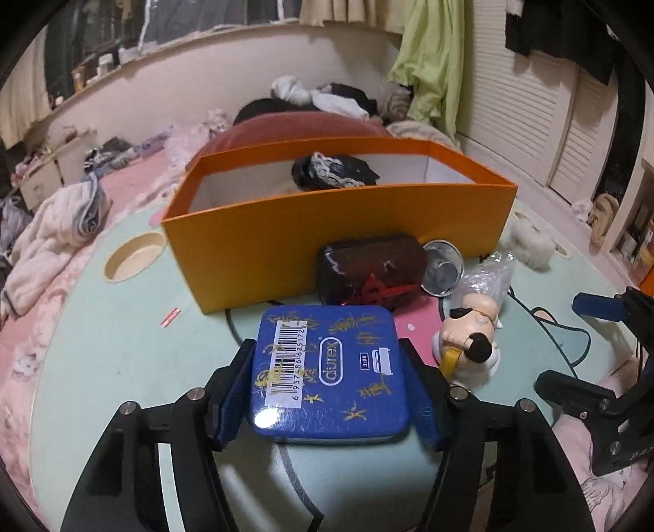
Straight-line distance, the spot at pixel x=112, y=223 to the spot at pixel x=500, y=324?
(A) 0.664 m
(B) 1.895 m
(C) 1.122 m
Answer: A
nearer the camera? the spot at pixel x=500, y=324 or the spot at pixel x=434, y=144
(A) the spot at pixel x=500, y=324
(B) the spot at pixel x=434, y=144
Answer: A
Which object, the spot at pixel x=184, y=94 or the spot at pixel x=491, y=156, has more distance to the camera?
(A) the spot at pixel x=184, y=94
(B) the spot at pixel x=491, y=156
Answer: A
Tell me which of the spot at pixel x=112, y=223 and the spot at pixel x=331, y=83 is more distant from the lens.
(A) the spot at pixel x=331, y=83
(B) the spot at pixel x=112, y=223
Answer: A
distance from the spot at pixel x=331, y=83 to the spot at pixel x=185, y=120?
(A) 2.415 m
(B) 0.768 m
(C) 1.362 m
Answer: B
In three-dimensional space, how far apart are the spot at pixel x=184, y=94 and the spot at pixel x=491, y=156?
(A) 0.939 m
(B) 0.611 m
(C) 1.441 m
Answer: C
